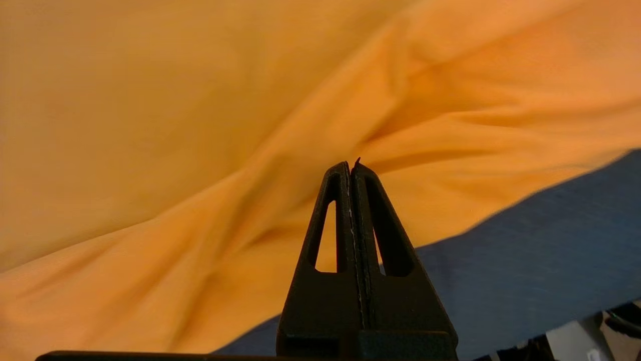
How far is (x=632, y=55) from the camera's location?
0.15 metres

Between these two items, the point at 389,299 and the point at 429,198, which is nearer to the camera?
the point at 389,299

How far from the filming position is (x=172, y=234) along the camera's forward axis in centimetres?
13.3

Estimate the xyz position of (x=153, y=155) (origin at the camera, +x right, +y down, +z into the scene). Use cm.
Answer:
(-6.6, -1.2, 13.0)

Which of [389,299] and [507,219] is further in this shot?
[507,219]

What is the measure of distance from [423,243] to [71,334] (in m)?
0.15

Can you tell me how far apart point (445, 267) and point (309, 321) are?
0.351 ft

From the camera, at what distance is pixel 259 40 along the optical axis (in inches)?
4.96

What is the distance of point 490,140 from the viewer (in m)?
0.14

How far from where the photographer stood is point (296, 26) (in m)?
0.13

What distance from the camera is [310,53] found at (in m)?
0.13

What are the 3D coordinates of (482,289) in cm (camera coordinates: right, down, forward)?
(8.6, 5.4, 16.8)

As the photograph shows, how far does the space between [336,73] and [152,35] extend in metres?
0.07

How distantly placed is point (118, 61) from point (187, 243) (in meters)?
0.07

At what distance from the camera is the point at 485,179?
0.14 meters

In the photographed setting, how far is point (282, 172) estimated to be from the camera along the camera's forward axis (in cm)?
13.2

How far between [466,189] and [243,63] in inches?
4.24

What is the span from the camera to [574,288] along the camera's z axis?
184 mm

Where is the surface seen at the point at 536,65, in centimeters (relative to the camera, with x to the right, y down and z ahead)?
(9.7, -5.3, 14.2)

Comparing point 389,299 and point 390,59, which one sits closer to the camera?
point 389,299
